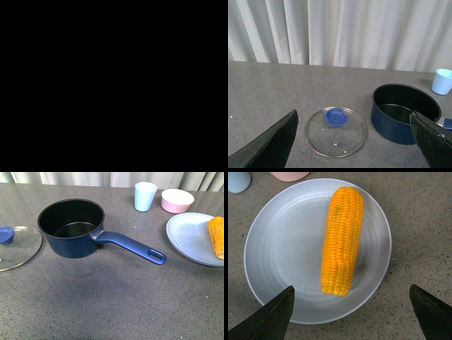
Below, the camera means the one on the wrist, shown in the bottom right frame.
### What's the left-right and up-down distance between where the gripper is pointing and the corn at (342,240)? Roughly is fine.
Approximately 5 mm to the left and 1 mm up.

### For the next grasp on the plate at (280,249), shift left or shift right?
It's left for the plate at (280,249).

### how far in front of the tool tip is the corn at (342,240), along the approach
Roughly is fine.
Around 86 mm forward.

